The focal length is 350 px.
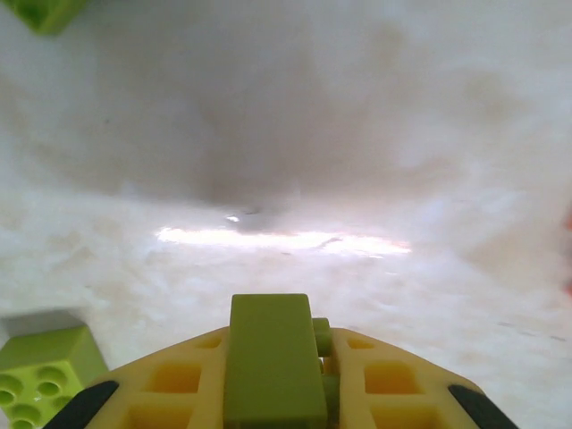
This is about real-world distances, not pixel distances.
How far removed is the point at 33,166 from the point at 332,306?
124 millimetres

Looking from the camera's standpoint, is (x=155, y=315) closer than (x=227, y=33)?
No

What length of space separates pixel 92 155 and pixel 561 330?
0.747ft

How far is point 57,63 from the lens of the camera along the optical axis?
0.338 ft

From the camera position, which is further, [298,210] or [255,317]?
[298,210]

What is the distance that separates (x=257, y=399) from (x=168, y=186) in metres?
0.080

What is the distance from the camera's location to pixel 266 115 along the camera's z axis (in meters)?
0.116

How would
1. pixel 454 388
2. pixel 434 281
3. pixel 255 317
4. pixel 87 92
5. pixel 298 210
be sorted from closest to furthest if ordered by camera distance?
pixel 454 388, pixel 255 317, pixel 87 92, pixel 298 210, pixel 434 281

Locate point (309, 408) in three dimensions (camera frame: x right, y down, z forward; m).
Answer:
(0.006, 0.036, 0.066)

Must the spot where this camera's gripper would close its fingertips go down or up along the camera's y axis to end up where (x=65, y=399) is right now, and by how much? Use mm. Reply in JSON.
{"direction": "down", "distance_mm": 36}

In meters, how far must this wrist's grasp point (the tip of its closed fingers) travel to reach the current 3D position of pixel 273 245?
0.050

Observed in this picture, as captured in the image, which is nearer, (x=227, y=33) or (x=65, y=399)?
(x=227, y=33)

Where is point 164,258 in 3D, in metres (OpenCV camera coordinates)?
(-0.044, 0.016, 0.134)

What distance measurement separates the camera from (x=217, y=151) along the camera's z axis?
0.120m

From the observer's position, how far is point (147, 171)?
12.0cm

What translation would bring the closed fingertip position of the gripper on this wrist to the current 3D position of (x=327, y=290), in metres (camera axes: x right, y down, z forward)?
(0.019, -0.004, 0.055)

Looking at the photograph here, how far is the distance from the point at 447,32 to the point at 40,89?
5.05 inches

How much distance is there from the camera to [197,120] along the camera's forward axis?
11.4 cm

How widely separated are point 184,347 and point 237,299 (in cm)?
1.8

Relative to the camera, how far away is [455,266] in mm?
152

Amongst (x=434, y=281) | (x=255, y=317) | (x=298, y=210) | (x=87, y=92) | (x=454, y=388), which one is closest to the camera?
(x=454, y=388)

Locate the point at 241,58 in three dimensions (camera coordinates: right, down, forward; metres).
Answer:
(-0.012, -0.049, 0.108)

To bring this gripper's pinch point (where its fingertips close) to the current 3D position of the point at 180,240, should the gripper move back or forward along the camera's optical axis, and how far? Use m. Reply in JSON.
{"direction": "forward", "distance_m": 0.038}

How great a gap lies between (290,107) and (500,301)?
13.4cm

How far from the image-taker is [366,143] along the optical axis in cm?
12.4

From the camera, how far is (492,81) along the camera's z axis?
0.120 meters

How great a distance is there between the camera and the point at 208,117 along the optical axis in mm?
114
